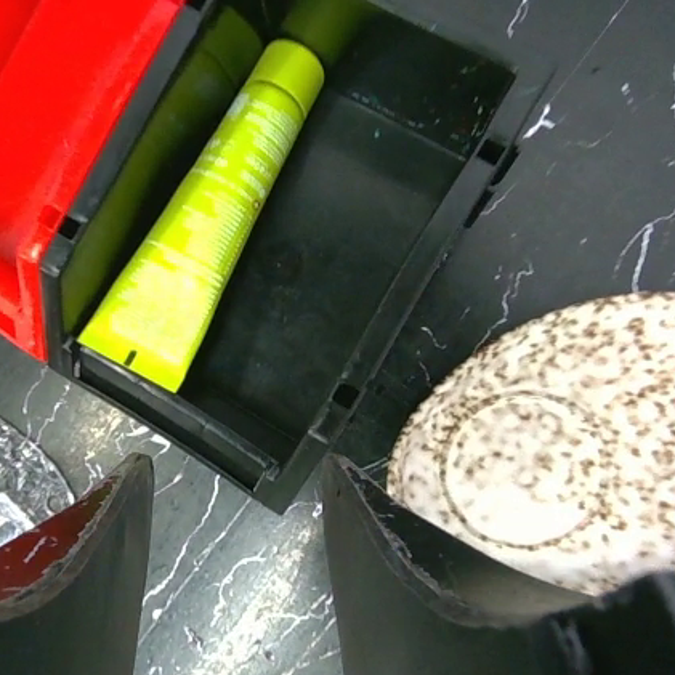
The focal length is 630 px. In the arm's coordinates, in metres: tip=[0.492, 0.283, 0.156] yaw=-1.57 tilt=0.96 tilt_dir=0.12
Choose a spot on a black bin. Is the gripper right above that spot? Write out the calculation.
Black bin: pixel (406, 143)
Going straight down, the gripper lands at: (282, 460)
Offset right in the picture ≈ 0.052 m
Offset up in the picture ≈ 0.137 m
Picture right, in the arm's axes = (cos(yaw), sin(yaw)) = (cos(-1.57), sin(-1.57)) = (0.001, -1.000)
Picture up, in the arm's axes = (-sin(yaw), cos(yaw)) = (1.000, 0.001)
Move = offset right × picture right + offset up × picture up = 0.052 × (0.001, -1.000) + 0.137 × (1.000, 0.001) = (0.137, -0.052) m
Target = tip + move = (0.492, 0.283) + (0.137, -0.052) = (0.629, 0.231) m
Distance to move = √(0.137² + (-0.052)²) = 0.147 m
Lined up (within 0.02 m)? 0.147 ≥ 0.02, so no
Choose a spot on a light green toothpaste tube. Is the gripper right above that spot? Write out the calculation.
Light green toothpaste tube: pixel (149, 324)
Going straight down, the gripper lands at: (282, 460)
Offset right in the picture ≈ -0.053 m
Offset up in the picture ≈ 0.054 m
Picture right, in the arm's axes = (cos(yaw), sin(yaw)) = (cos(-1.57), sin(-1.57)) = (0.001, -1.000)
Picture up, in the arm's axes = (-sin(yaw), cos(yaw)) = (1.000, 0.001)
Move = offset right × picture right + offset up × picture up = -0.053 × (0.001, -1.000) + 0.054 × (1.000, 0.001) = (0.054, 0.053) m
Target = tip + move = (0.492, 0.283) + (0.054, 0.053) = (0.546, 0.336) m
Distance to move = √(0.054² + 0.053²) = 0.076 m
Lined up (within 0.02 m)? 0.076 ≥ 0.02, so no
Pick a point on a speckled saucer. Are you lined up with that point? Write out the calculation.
Speckled saucer: pixel (584, 449)
Going straight down, the gripper lands at: (282, 460)
Offset right in the picture ≈ 0.120 m
Offset up in the picture ≈ 0.003 m
Picture right, in the arm's axes = (cos(yaw), sin(yaw)) = (cos(-1.57), sin(-1.57)) = (0.001, -1.000)
Picture up, in the arm's axes = (-sin(yaw), cos(yaw)) = (1.000, 0.001)
Move = offset right × picture right + offset up × picture up = 0.120 × (0.001, -1.000) + 0.003 × (1.000, 0.001) = (0.003, -0.120) m
Target = tip + move = (0.492, 0.283) + (0.003, -0.120) = (0.495, 0.163) m
Distance to move = √(0.003² + (-0.120)²) = 0.120 m
Lined up (within 0.02 m)? 0.120 ≥ 0.02, so no
